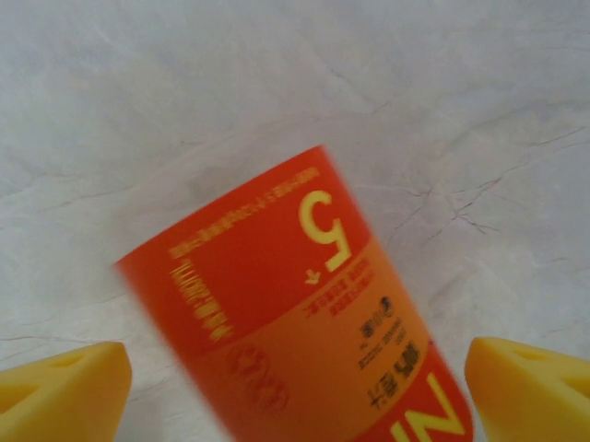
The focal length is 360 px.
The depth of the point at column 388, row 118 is 127 mm.
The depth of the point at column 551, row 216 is 134 mm.
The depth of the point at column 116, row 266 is 120 mm.
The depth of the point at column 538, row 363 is 73 mm.
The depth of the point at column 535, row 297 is 134 mm.
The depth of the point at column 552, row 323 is 135 mm.
